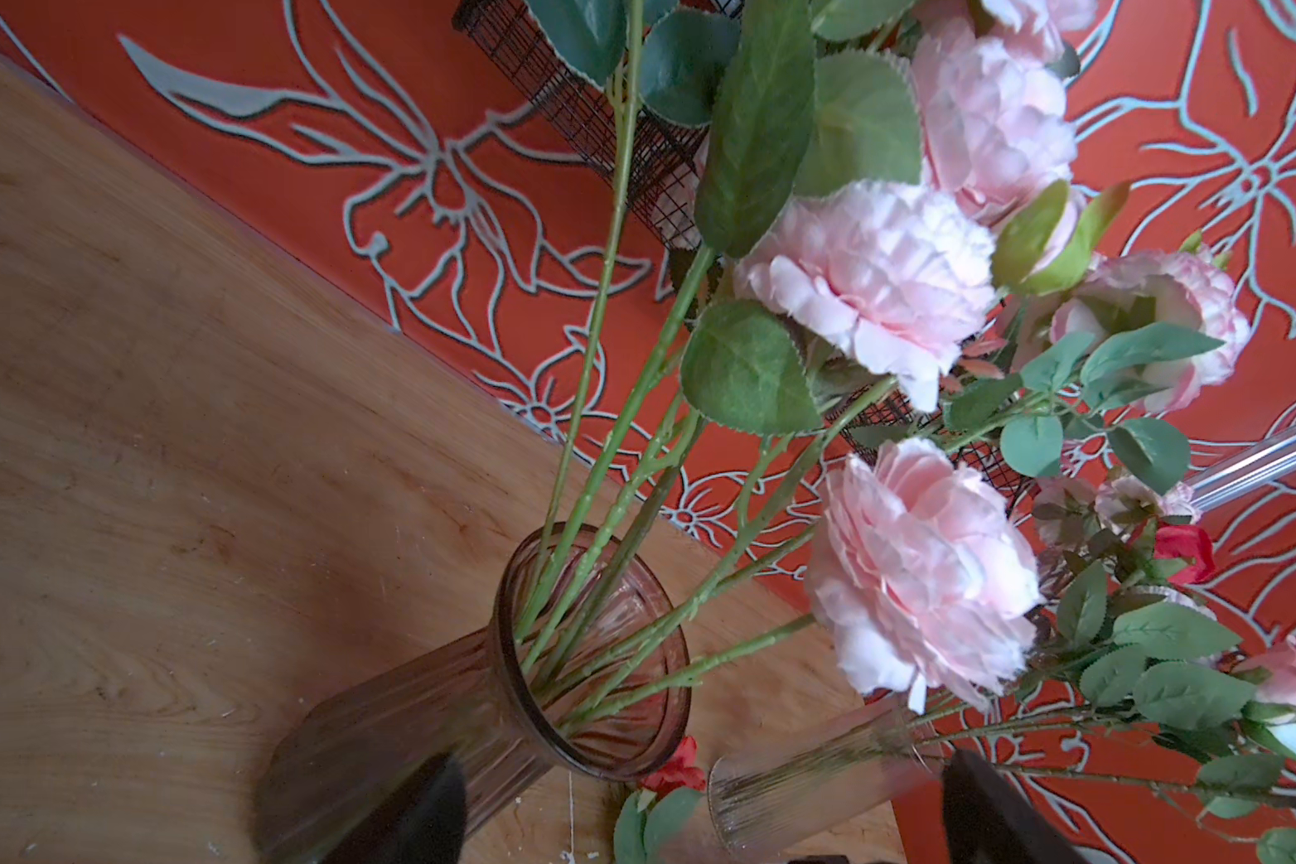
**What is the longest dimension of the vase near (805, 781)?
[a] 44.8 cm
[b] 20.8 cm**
[b] 20.8 cm

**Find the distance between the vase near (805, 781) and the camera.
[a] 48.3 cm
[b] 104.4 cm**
[a] 48.3 cm

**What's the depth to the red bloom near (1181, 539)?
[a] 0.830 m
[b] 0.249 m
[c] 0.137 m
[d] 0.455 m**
[d] 0.455 m

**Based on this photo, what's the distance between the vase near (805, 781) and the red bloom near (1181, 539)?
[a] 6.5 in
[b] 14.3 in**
[b] 14.3 in

